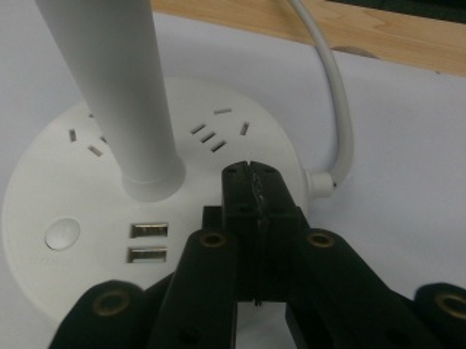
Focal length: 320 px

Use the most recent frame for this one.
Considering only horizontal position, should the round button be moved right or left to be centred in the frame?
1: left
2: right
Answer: 2: right
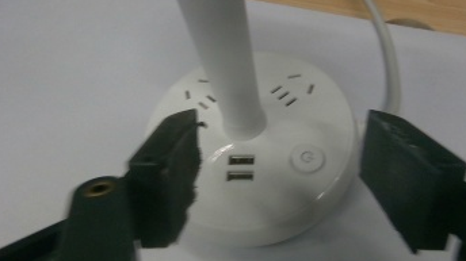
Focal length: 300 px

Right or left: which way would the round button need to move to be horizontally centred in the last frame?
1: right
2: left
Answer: 2: left
